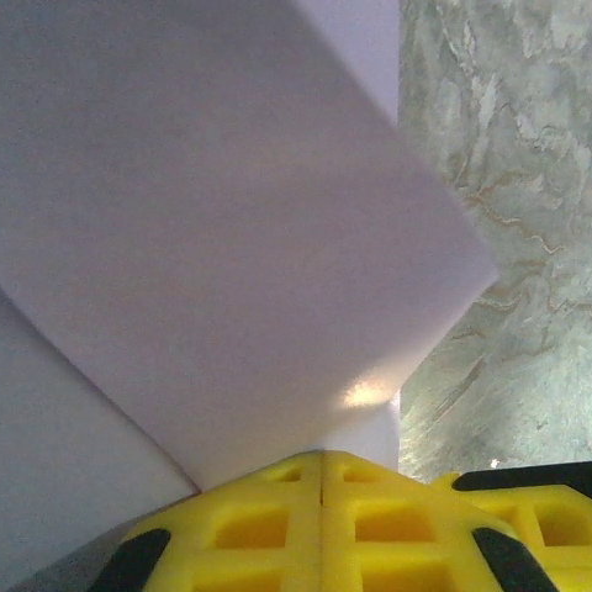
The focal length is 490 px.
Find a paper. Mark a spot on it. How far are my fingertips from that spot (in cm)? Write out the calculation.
Where the fingertips would meet: at (317, 478), depth ≈ 9.3 cm
Paper: at (172, 178), depth ≈ 5.3 cm
Ahead = object depth - fingertip depth = 5.3 - 9.3 = -4.0 cm
Right of the fingertips ≈ -1.7 cm
Down from the fingertips ≈ -4.8 cm
Straight-line distance = sqrt(ahead^2 + right^2 + down^2) = sqrt((-4.0)^2 + (-1.7)^2 + (-4.8)^2) = 6.5 cm
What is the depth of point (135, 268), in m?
0.055
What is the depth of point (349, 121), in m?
0.068
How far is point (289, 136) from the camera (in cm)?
6.2
